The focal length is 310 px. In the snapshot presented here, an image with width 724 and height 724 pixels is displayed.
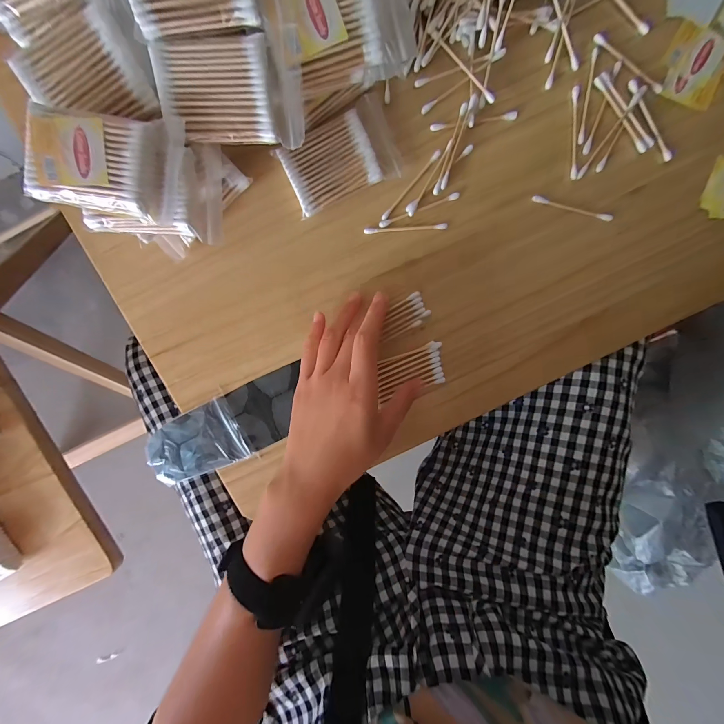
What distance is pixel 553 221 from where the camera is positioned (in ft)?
0.910

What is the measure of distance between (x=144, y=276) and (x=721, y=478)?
41.67 inches

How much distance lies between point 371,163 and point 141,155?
0.159 metres

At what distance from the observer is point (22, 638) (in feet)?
3.020

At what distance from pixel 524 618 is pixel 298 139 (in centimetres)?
43.5

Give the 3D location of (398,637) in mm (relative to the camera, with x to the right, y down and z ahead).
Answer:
(32, 245, 277)

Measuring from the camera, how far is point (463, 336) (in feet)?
0.965

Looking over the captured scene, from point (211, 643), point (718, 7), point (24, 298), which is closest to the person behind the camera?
point (211, 643)

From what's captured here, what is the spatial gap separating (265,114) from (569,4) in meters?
0.263

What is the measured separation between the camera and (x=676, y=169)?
10.77 inches

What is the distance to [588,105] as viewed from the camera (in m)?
0.261

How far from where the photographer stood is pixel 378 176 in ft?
0.838

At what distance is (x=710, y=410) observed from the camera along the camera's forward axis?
623 millimetres

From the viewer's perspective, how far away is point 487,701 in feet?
0.675

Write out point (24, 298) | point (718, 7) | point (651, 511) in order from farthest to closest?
point (24, 298) → point (651, 511) → point (718, 7)

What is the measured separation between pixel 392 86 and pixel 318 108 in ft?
0.207

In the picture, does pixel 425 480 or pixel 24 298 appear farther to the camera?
pixel 24 298

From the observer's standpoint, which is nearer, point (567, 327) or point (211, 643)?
point (211, 643)

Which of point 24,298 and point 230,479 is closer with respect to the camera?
point 230,479

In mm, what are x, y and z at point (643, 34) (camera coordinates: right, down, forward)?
(230, -268, 255)

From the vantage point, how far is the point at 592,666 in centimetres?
25.7

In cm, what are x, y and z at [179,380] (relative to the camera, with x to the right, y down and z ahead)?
(-17.1, 1.7, 29.2)

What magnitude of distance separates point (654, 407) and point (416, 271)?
2.259 feet
